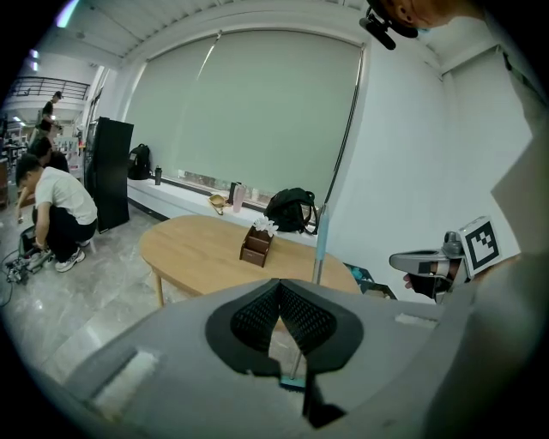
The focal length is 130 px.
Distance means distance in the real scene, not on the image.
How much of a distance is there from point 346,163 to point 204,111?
146.9 cm

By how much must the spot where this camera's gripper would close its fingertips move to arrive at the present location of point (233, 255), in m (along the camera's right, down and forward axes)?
(-0.183, 0.105, 0.394)

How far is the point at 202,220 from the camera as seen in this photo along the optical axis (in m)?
0.694

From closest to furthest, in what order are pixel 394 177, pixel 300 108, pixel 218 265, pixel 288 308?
pixel 288 308 → pixel 218 265 → pixel 394 177 → pixel 300 108

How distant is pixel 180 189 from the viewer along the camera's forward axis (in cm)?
130.5

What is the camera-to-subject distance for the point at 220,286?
349 millimetres

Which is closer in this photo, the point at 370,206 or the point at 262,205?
the point at 370,206

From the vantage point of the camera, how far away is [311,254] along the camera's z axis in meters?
0.680

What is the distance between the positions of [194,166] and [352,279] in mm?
1659

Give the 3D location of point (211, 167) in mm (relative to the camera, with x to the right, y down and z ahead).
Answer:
(-663, -506, 1196)

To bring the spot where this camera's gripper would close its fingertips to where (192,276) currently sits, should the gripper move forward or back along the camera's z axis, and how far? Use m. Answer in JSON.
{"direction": "forward", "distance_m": 0.235}

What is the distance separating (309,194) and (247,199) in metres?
0.695

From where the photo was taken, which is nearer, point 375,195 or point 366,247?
point 375,195

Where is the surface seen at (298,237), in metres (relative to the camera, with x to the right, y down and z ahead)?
(0.176, 0.171, 1.048)

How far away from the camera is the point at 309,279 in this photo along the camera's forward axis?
1.584 ft

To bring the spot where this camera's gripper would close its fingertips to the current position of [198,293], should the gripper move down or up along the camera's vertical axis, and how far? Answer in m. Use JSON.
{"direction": "down", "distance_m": 0.166}

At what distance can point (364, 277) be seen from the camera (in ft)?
2.835

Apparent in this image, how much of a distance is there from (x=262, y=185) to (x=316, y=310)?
1184mm

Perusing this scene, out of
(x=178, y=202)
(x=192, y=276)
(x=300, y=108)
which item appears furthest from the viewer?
(x=178, y=202)

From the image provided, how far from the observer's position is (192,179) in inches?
56.02

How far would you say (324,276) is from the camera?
1.712 feet

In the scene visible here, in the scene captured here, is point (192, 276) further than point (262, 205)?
No

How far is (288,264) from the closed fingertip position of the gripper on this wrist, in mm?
464

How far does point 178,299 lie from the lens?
606 mm

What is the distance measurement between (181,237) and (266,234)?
1.244ft

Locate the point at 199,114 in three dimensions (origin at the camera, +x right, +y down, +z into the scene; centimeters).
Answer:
(-81.6, -109.0, 103.9)

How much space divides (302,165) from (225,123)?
0.861 metres
